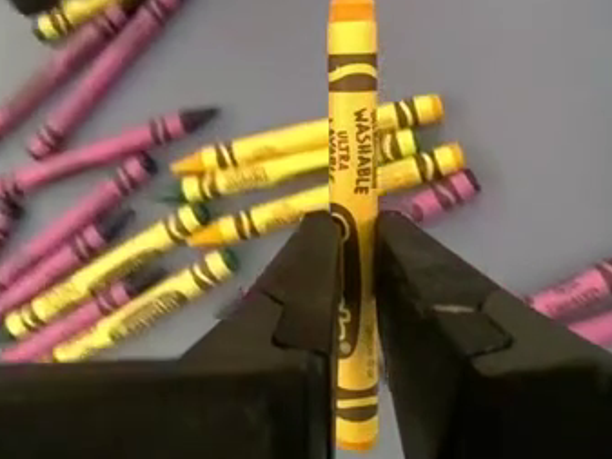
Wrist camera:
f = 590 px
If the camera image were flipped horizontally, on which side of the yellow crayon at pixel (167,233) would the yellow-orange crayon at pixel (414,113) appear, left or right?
left
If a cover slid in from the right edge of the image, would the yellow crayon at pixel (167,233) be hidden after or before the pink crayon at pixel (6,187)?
before
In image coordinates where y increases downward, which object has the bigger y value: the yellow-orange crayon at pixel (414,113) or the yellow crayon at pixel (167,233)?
the yellow crayon
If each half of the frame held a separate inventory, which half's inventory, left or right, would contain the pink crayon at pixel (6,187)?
left
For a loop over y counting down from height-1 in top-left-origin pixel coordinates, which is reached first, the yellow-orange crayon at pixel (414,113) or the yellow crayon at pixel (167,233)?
the yellow crayon
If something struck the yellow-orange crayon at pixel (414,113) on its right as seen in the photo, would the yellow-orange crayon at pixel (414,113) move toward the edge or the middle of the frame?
the middle
